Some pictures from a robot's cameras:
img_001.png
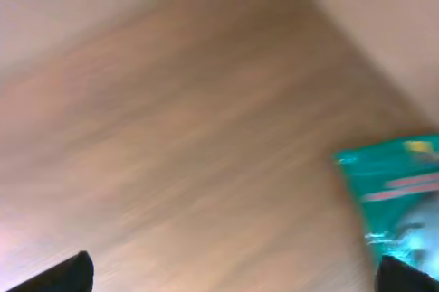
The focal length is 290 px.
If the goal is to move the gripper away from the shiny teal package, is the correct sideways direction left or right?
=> left
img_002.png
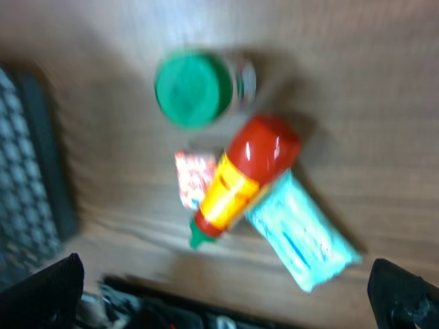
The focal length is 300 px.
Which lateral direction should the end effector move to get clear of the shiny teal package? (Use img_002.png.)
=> left
